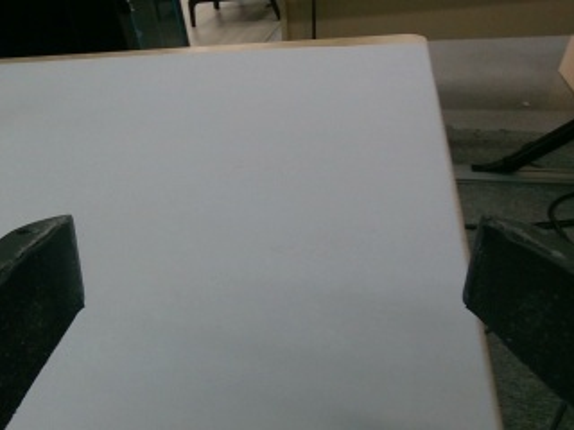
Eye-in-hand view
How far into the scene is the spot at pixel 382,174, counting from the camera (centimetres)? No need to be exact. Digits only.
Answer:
23
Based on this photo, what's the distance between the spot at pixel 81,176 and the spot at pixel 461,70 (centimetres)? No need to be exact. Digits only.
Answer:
195
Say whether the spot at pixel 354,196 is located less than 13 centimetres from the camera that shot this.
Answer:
no
